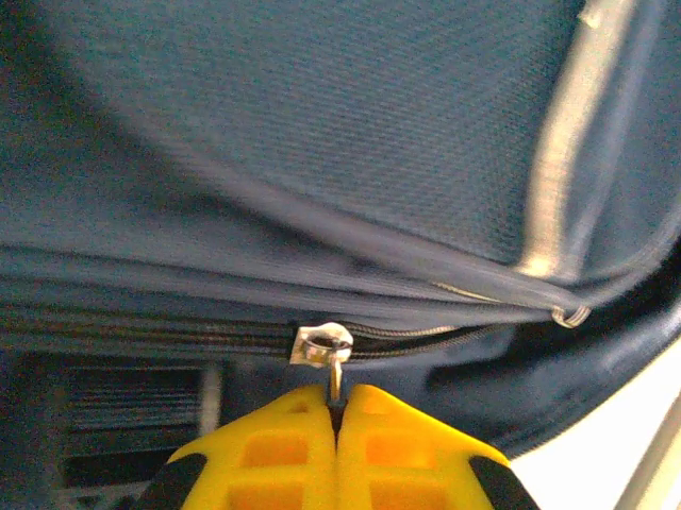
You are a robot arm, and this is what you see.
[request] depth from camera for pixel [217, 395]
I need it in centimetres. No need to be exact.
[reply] 10 centimetres
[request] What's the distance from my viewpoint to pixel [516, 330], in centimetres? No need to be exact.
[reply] 14 centimetres
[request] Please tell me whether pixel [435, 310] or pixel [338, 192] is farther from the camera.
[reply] pixel [435, 310]
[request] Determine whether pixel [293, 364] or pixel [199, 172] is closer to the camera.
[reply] pixel [199, 172]
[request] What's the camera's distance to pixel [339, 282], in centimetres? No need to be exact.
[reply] 9 centimetres
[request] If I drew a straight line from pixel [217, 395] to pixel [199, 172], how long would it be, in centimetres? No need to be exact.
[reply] 5 centimetres
